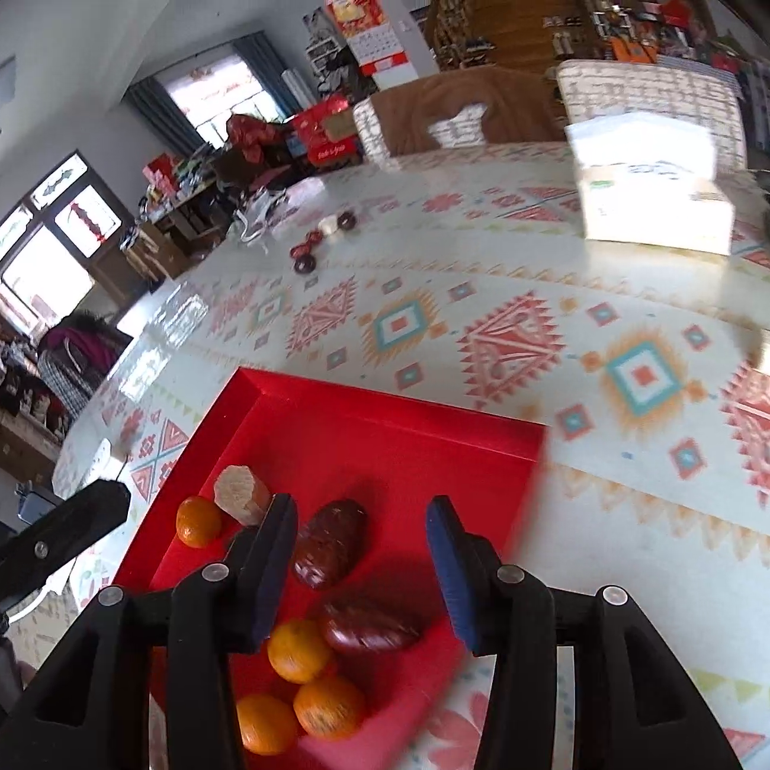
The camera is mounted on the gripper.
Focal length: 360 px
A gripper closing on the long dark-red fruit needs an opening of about 3 centimetres.
